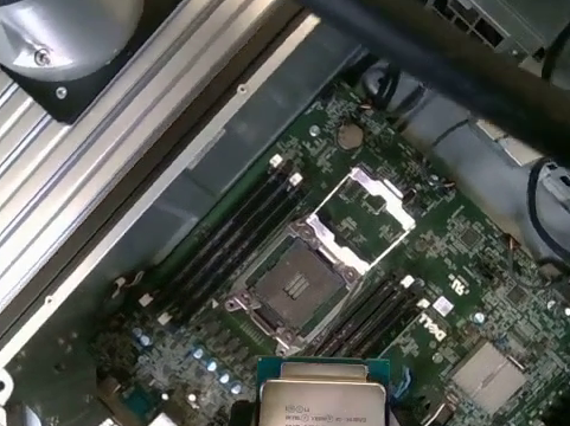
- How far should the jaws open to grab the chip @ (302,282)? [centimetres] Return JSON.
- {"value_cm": 6}
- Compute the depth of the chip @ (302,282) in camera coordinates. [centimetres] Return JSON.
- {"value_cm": 37}
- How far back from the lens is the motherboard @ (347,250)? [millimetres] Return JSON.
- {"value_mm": 360}
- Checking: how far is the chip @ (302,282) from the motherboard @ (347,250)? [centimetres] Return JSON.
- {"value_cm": 4}
